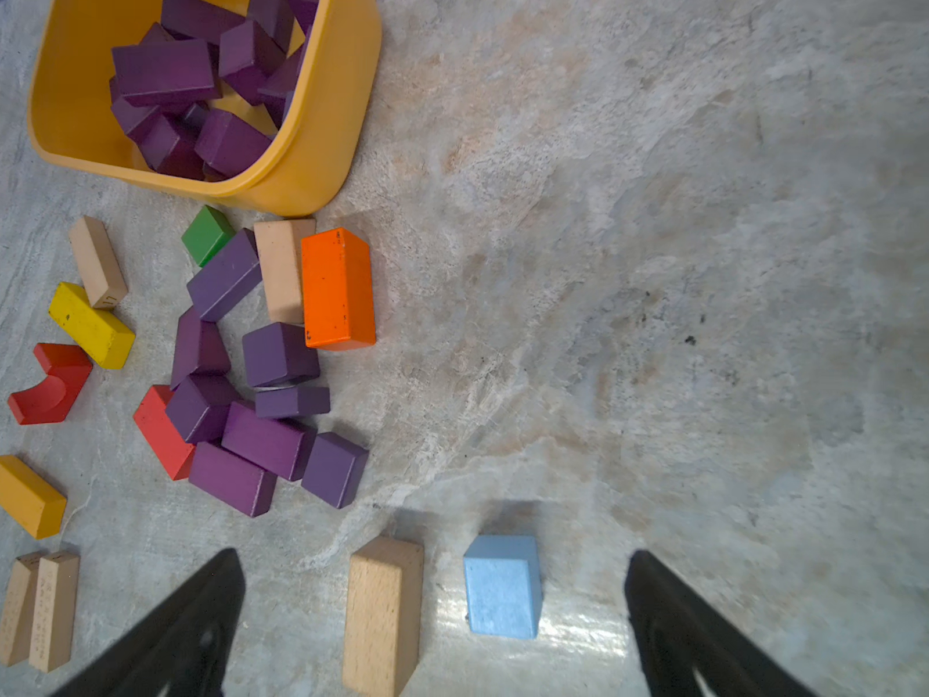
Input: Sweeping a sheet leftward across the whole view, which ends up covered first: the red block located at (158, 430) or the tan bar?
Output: the tan bar
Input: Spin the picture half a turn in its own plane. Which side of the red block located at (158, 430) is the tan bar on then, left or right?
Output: left
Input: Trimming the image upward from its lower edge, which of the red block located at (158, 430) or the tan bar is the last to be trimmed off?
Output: the red block
